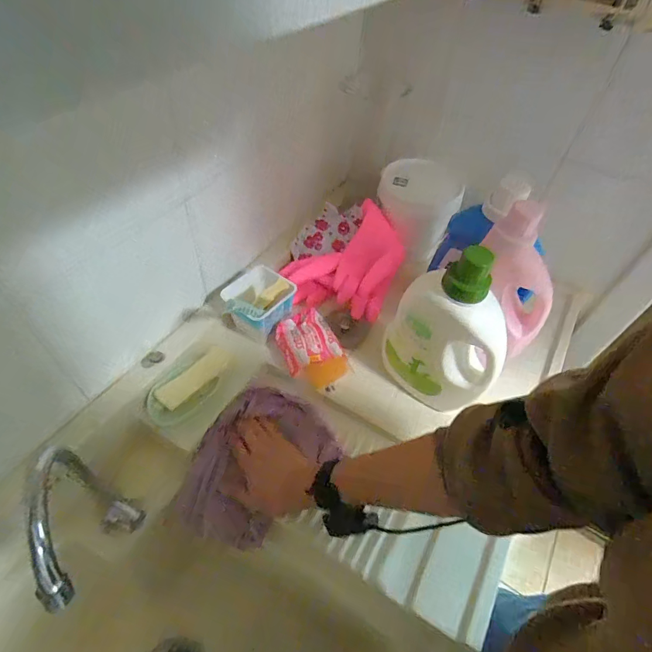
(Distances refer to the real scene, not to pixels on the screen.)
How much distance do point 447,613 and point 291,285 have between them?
499 millimetres

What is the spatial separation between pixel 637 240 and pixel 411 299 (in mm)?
537

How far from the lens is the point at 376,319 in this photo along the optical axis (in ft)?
2.442

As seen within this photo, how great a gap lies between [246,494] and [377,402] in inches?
9.57

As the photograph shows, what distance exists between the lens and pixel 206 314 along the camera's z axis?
714 millimetres

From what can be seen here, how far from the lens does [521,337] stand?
619 mm

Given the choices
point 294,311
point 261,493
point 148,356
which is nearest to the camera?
point 261,493

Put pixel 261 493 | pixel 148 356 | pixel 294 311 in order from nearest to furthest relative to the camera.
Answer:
pixel 261 493, pixel 148 356, pixel 294 311

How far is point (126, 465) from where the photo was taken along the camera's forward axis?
2.017 ft

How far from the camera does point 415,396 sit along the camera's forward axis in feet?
2.176

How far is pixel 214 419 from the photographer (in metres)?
0.626

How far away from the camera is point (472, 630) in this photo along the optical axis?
47.4 centimetres

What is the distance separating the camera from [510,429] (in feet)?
1.115

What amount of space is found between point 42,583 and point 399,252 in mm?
698

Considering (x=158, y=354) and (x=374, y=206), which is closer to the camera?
(x=158, y=354)

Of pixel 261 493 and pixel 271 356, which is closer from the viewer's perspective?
pixel 261 493

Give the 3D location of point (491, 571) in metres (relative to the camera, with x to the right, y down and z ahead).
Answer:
(0.201, 0.298, 0.492)

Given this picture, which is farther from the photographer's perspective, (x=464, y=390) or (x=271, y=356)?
(x=271, y=356)

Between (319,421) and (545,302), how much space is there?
381 millimetres

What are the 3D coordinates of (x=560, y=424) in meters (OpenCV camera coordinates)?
(0.167, 0.070, 0.288)

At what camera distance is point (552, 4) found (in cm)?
55.7

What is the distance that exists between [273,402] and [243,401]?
0.153 feet

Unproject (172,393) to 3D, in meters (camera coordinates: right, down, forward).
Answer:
(-0.235, 0.103, 0.620)
